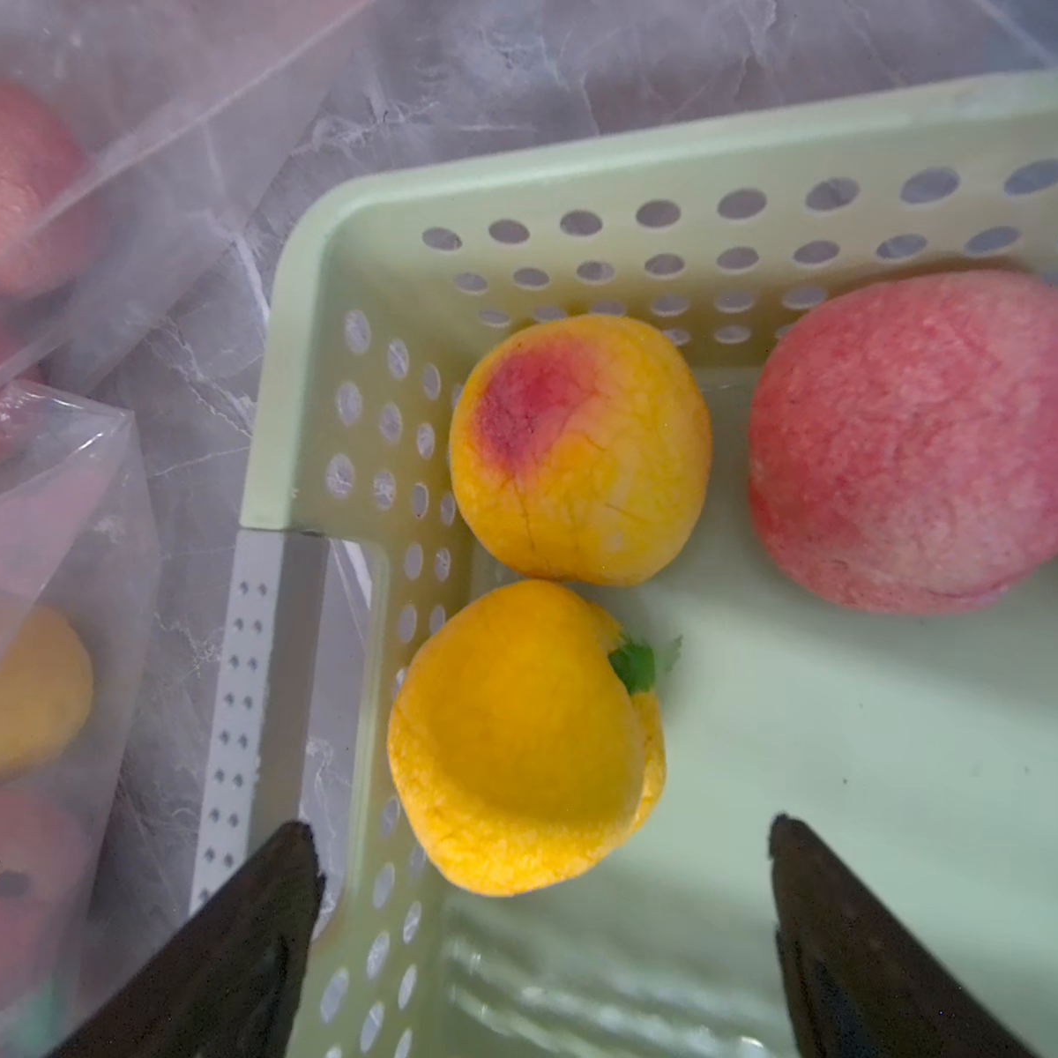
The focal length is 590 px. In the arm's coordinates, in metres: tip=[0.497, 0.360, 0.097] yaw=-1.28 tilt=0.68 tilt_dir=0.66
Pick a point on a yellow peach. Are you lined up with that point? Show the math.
Yellow peach: at (525, 743)
Going straight down, the gripper lands at: (576, 814)
Gap right in the image ≈ -0.010 m
Gap up in the image ≈ 0.012 m
Image right, in the arm's axes = (cos(yaw), sin(yaw)) = (cos(-1.28), sin(-1.28)) = (0.287, -0.958)
Image up, in the arm's axes = (-sin(yaw), cos(yaw)) = (0.958, 0.287)
Move = gap right × image right + gap up × image up = -0.010 × (0.287, -0.958) + 0.012 × (0.958, 0.287) = (0.009, 0.013) m
New position = tip + move = (0.497, 0.360) + (0.009, 0.013) = (0.506, 0.373) m
Length of the move = √(0.009² + 0.013²) = 0.016 m
Lined up (within 0.02 m)? 0.016 < 0.02, so yes
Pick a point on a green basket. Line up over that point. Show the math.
Green basket: at (721, 138)
Going straight down, the gripper lands at: (576, 814)
Gap right in the image ≈ 0.031 m
Gap up in the image ≈ 0.108 m
Image right, in the arm's axes = (cos(yaw), sin(yaw)) = (cos(-1.28), sin(-1.28)) = (0.287, -0.958)
Image up, in the arm's axes = (-sin(yaw), cos(yaw)) = (0.958, 0.287)
Move = gap right × image right + gap up × image up = 0.031 × (0.287, -0.958) + 0.108 × (0.958, 0.287) = (0.112, 0.001) m
New position = tip + move = (0.497, 0.360) + (0.112, 0.001) = (0.609, 0.361) m
Length of the move = √(0.112² + 0.001²) = 0.112 m
Already lined up (within 0.02 m)? 0.112 ≥ 0.02, so no
